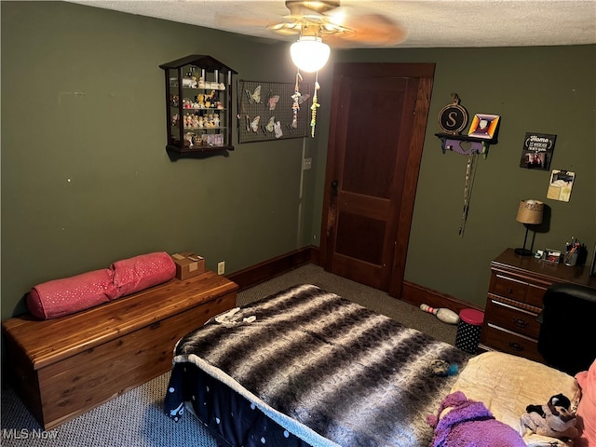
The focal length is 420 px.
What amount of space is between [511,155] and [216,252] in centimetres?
249

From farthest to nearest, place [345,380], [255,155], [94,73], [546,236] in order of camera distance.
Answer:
1. [255,155]
2. [546,236]
3. [94,73]
4. [345,380]

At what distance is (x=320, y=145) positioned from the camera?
432cm

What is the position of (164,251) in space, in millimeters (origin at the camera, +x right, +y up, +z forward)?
(-1005, -214, 3178)

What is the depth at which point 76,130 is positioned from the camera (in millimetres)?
2523

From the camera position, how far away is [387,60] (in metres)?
3.67

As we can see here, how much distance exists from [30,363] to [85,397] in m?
0.40

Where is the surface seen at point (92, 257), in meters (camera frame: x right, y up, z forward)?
(-1.35, -0.22, 2.78)

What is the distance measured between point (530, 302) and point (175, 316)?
235cm

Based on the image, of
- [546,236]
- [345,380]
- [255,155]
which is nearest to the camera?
[345,380]

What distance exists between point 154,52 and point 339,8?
1450mm

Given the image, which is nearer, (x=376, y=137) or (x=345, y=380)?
(x=345, y=380)

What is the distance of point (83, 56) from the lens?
8.09 feet

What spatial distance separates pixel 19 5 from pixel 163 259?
5.45 feet

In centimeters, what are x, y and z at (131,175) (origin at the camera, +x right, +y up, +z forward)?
(-113, 33, 287)

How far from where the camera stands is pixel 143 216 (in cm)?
301

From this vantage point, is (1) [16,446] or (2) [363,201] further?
(2) [363,201]

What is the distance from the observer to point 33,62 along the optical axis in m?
2.28

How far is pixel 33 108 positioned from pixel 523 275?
125 inches

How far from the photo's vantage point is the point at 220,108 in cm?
320

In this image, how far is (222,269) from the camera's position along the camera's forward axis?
12.3 feet

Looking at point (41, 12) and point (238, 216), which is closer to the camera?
point (41, 12)

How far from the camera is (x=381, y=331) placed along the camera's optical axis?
2.38 m
